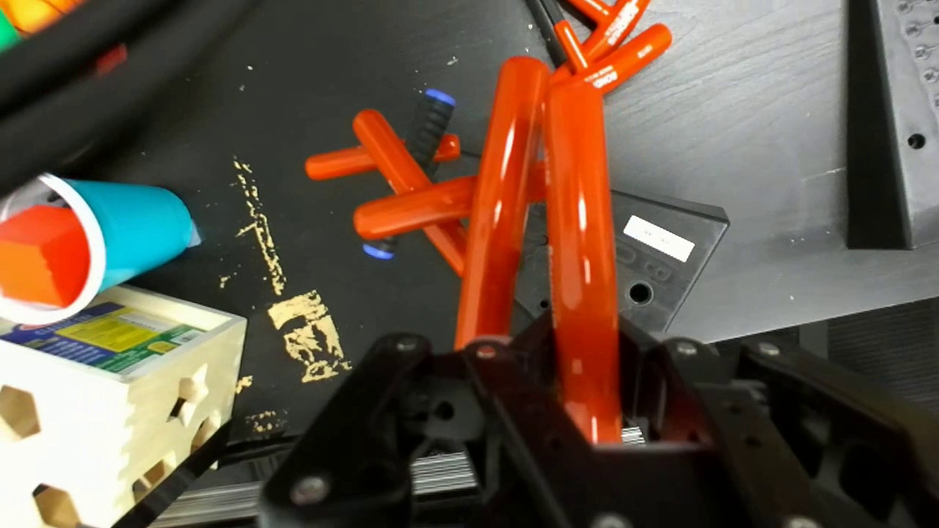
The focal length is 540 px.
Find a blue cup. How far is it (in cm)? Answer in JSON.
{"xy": [141, 213], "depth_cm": 39.1}
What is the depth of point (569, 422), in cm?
9.4
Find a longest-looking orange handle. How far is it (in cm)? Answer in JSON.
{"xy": [585, 310], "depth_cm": 13.9}
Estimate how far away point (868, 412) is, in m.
0.102
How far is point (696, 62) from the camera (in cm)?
39.6
